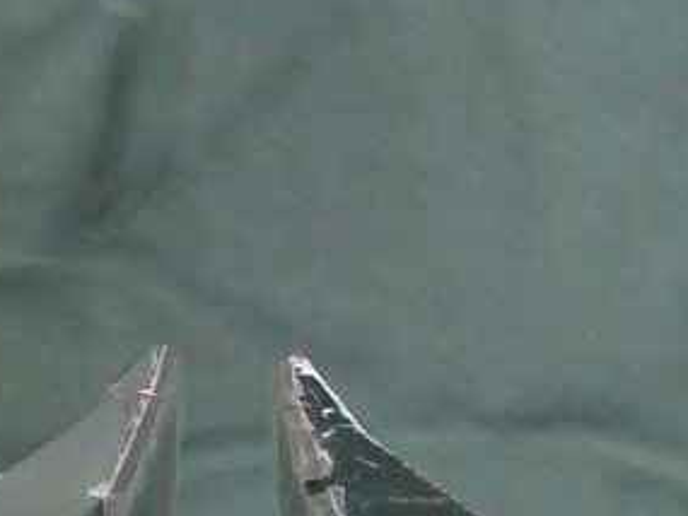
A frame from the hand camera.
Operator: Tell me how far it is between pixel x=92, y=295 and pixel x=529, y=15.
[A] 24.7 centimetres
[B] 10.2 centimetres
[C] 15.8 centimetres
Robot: [C]
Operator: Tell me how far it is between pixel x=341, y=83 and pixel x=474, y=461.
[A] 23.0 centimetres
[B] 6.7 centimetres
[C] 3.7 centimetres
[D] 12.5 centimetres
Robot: [D]
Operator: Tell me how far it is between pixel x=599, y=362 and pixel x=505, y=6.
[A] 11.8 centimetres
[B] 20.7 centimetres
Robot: [A]
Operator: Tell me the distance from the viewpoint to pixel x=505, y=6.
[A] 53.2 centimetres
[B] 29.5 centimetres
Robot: [B]
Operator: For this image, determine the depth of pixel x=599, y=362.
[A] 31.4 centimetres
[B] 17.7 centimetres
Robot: [A]
